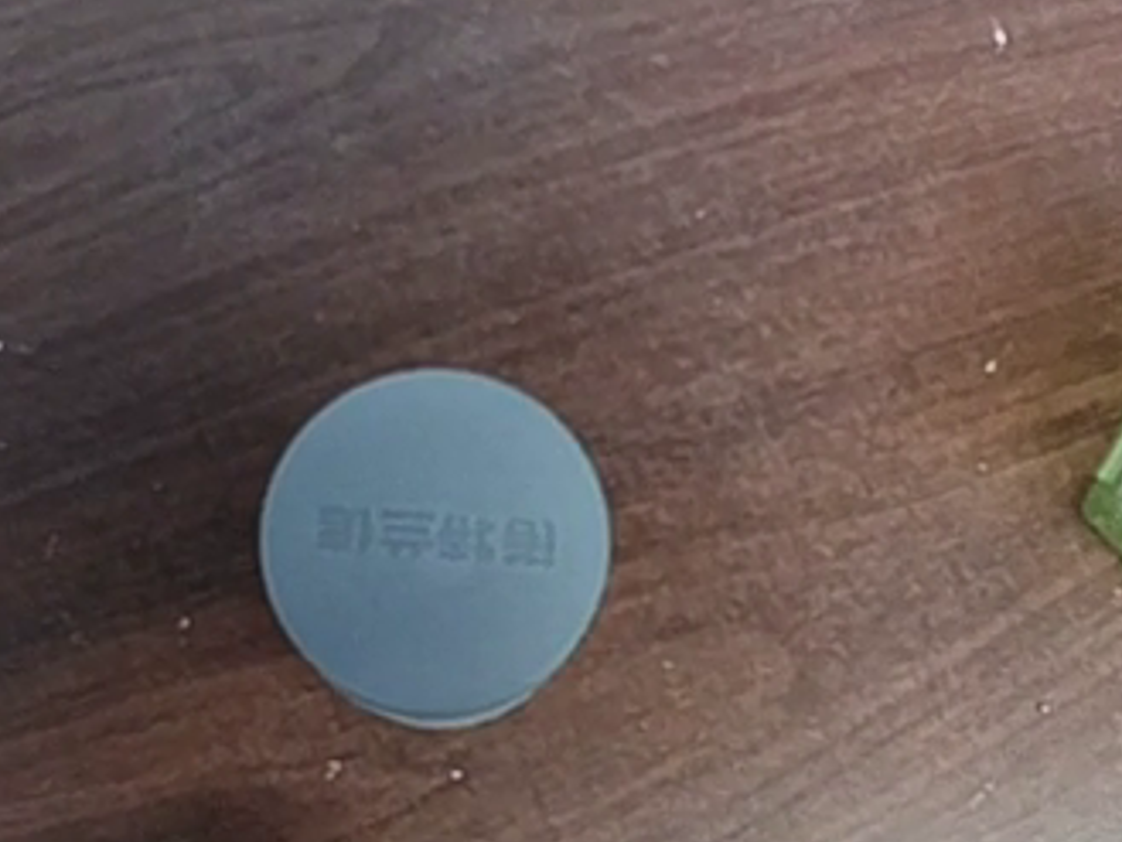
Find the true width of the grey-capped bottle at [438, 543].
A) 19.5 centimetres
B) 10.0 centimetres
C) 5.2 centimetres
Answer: C
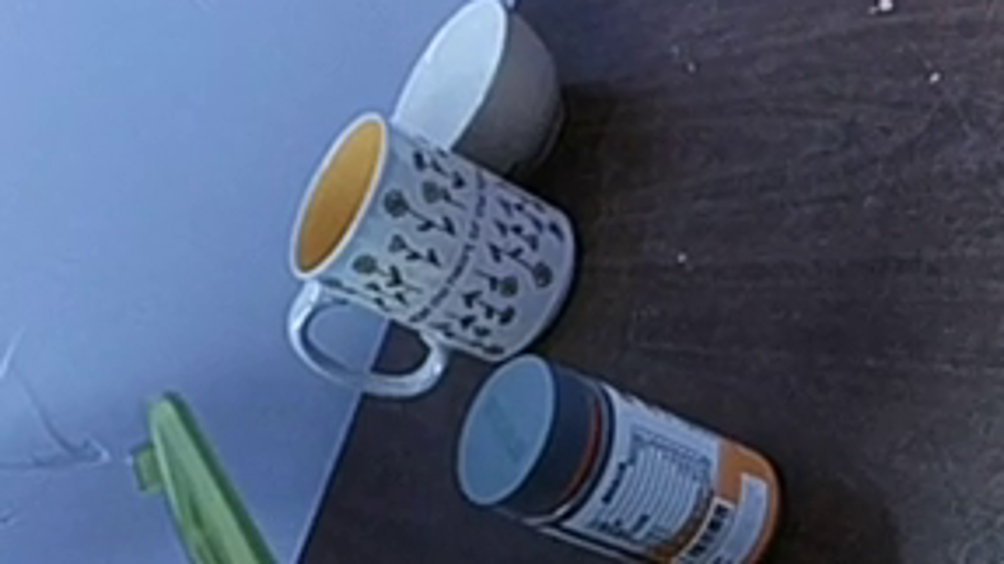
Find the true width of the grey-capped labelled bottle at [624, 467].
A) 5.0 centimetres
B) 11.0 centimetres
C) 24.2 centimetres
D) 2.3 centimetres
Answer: A
